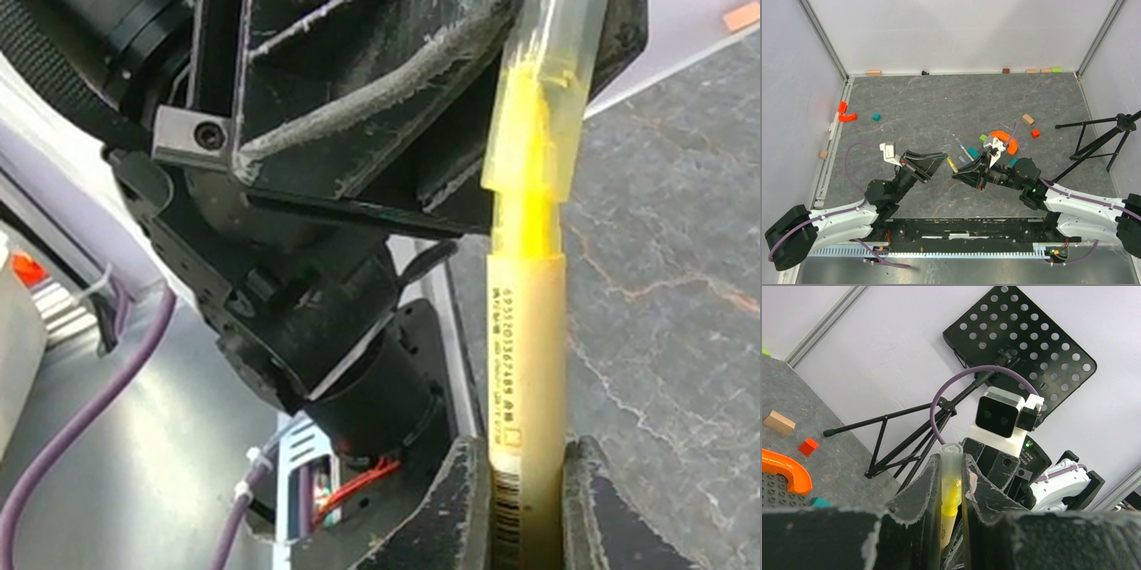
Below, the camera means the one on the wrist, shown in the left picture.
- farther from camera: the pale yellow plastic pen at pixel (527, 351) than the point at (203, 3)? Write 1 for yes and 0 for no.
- 0
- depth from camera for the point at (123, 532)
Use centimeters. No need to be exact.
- The camera is separated from the point at (123, 532) by 58 cm.
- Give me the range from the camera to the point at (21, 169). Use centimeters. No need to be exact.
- The camera sees the point at (21, 169) at a depth of 74 cm.
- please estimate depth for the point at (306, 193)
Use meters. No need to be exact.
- The point at (306, 193) has a depth from the camera of 0.18 m.
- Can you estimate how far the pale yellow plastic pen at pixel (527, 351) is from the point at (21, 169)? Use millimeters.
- Measured in 3D, the distance from the point at (21, 169) to the pale yellow plastic pen at pixel (527, 351) is 689 mm.
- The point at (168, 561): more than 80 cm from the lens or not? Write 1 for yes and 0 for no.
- 0
